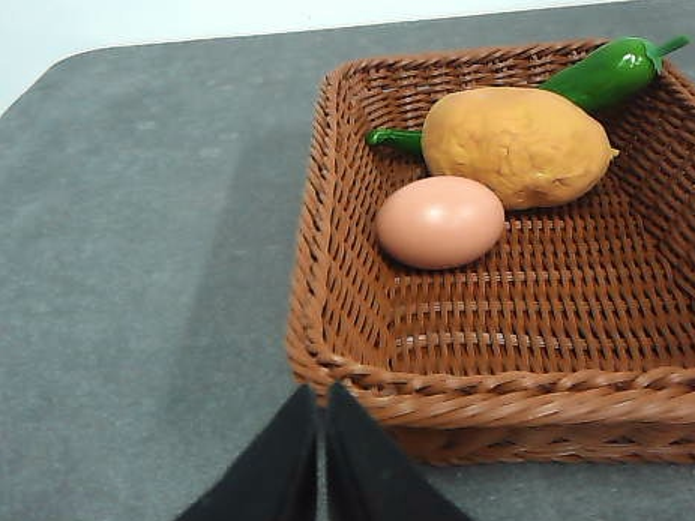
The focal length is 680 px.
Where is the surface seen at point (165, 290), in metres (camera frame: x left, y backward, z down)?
(0.093, -0.346, 0.015)

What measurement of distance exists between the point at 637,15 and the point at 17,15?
0.608 meters

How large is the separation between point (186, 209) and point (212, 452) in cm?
19.0

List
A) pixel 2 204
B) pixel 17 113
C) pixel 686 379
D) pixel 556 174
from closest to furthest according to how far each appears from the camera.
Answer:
pixel 686 379, pixel 556 174, pixel 2 204, pixel 17 113

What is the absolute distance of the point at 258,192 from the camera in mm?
424

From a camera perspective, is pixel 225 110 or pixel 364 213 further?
pixel 225 110

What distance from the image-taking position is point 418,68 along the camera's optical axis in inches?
16.83

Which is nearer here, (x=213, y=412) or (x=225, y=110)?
(x=213, y=412)

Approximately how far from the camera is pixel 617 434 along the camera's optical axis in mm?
227

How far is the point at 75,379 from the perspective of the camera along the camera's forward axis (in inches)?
11.73

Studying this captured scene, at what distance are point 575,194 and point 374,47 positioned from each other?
1.187 feet

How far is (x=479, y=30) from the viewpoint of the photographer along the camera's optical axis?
2.165ft

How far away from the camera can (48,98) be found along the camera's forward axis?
602 mm

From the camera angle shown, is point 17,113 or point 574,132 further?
point 17,113

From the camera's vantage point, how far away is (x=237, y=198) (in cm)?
42.0

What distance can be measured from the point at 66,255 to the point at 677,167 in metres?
0.322

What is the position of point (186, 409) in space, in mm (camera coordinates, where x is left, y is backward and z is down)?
(66, -280, 61)

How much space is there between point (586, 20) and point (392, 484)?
2.176 ft

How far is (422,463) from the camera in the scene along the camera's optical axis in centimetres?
24.8

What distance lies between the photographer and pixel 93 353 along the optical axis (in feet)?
1.018

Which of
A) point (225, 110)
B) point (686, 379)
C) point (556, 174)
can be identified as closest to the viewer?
point (686, 379)

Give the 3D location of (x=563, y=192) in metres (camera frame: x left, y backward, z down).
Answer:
(-0.105, -0.336, -0.033)

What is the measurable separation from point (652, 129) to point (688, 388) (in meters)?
0.209
